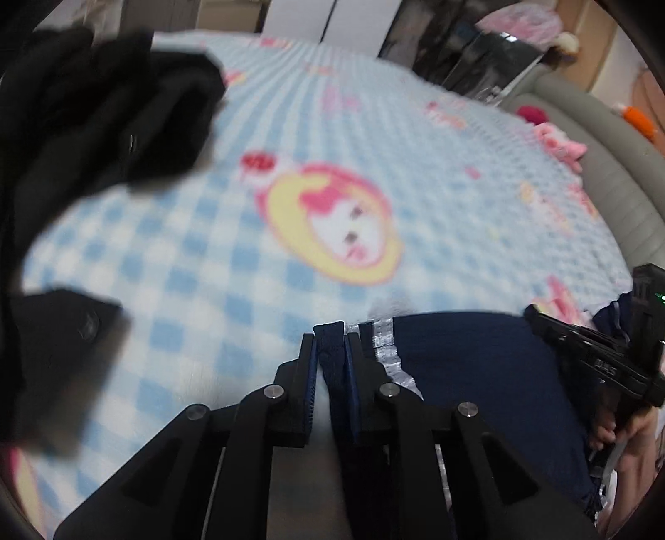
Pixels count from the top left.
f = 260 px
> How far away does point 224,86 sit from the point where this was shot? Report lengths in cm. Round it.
21 centimeters
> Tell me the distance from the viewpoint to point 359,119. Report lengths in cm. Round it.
31 centimeters
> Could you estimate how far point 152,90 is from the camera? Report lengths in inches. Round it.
5 inches
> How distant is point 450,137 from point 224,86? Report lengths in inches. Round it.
16 inches
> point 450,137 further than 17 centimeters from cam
Yes
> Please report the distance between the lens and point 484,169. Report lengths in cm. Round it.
38 centimeters
